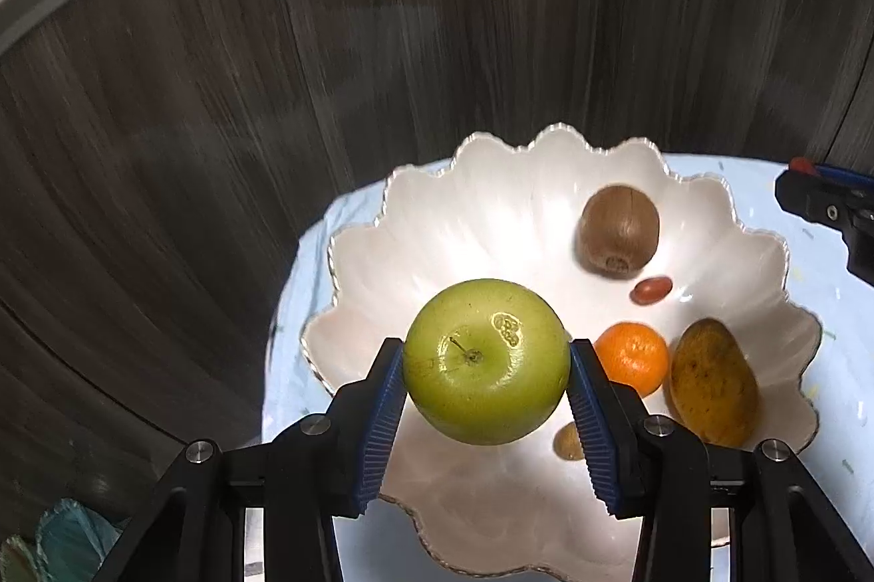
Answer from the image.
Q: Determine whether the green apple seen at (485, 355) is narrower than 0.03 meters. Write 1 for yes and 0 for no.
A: 0
